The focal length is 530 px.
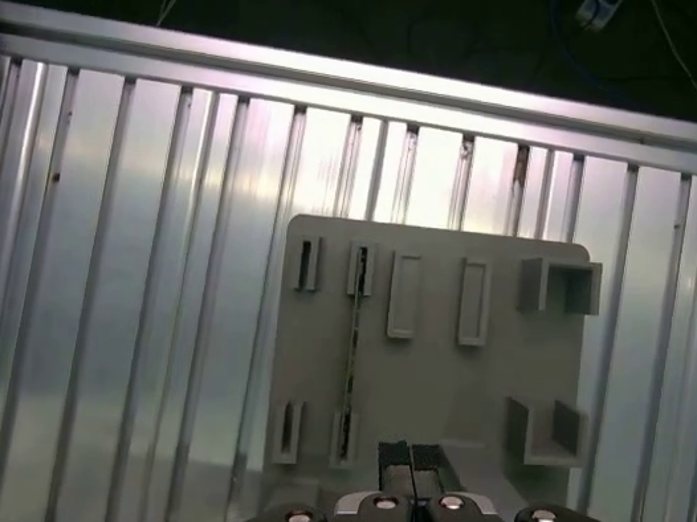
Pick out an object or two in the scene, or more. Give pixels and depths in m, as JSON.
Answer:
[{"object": "grey fixture plate", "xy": [482, 386], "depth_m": 0.349}]

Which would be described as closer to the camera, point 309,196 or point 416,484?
point 416,484

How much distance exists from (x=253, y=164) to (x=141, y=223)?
0.284ft

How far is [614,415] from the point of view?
35.6 centimetres

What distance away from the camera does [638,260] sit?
360mm

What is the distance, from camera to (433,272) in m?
0.351

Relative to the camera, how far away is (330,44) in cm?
118.1

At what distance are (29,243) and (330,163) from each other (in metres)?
0.212

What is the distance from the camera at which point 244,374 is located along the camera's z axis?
36.1cm

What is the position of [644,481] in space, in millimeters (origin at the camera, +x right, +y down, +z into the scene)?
(207, 154, 354)

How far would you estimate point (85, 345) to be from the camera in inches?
14.27

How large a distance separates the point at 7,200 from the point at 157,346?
143 millimetres

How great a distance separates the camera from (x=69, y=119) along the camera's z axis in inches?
14.63

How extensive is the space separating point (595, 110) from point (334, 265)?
0.701 feet

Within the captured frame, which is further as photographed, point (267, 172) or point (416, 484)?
point (267, 172)

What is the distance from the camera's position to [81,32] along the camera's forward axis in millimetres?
367

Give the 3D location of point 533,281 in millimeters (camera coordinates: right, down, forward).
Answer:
(117, 13, 327)

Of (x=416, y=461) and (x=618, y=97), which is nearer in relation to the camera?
(x=416, y=461)
